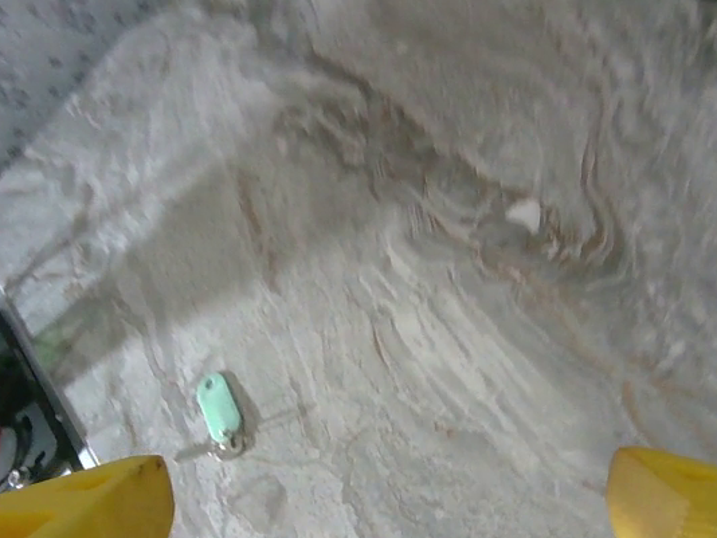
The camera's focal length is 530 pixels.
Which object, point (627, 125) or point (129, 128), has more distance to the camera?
point (129, 128)
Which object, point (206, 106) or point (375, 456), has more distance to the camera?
point (206, 106)
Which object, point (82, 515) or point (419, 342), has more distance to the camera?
point (419, 342)
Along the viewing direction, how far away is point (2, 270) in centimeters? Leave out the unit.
50.9
